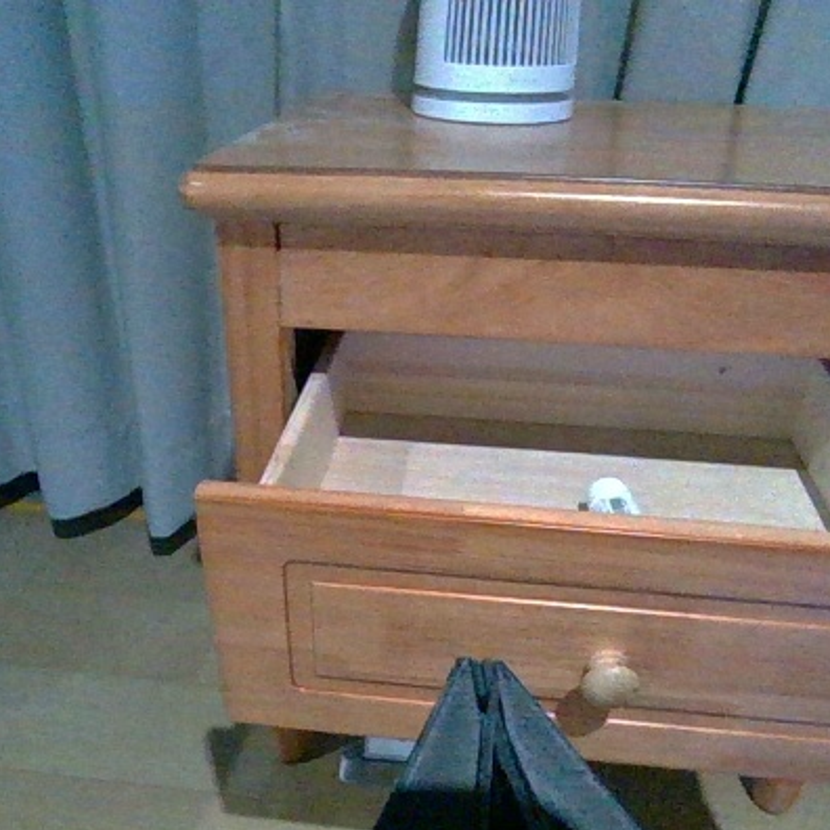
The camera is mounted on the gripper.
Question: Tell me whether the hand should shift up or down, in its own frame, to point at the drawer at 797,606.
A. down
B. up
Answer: A.

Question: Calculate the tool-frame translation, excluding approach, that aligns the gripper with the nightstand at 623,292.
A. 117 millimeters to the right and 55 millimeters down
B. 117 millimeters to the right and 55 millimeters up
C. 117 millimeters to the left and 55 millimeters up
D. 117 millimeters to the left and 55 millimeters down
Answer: A.

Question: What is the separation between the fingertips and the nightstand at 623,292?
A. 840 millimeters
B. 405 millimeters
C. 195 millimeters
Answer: B.

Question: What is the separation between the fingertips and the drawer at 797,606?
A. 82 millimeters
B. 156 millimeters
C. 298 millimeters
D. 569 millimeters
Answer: C.

